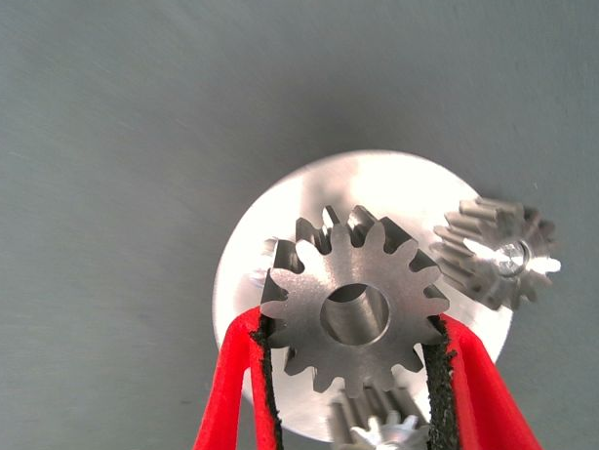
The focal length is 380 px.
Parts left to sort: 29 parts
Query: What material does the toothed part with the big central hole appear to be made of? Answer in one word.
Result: Metal
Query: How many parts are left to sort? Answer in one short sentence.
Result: There are 29 parts left to sort.
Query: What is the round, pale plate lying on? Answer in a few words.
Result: a dark grey surface
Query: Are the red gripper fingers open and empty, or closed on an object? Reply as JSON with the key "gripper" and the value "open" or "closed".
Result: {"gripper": "closed"}
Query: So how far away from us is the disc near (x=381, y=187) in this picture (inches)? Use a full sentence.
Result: The disc near (x=381, y=187) has a depth from the camera of 6.1 inches.
